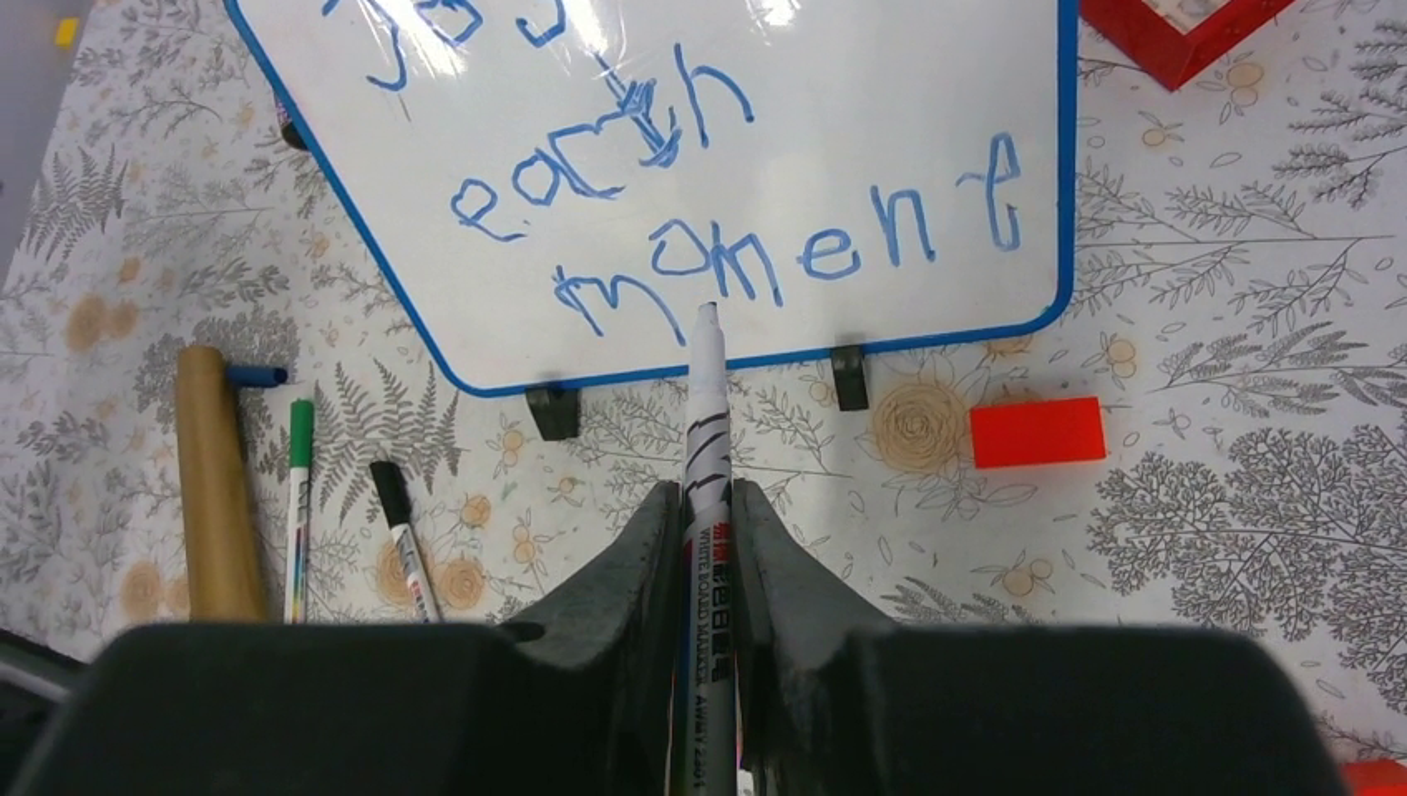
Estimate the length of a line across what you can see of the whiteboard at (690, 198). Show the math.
True size ≈ 30.1 cm
Endpoints: (340, 198), (1072, 198)
Size in the image = 1072 - 340 = 732 px
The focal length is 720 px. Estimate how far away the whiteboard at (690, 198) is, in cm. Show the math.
Distance = focal length * true size / size in the image = 720 * 30.1 / 732 = 29.6 cm
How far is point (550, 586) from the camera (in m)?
0.37
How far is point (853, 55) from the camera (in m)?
0.24
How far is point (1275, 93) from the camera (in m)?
0.30
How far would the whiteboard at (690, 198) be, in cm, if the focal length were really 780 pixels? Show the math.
Distance = focal length * true size / size in the image = 780 * 30.1 / 732 = 32.1 cm
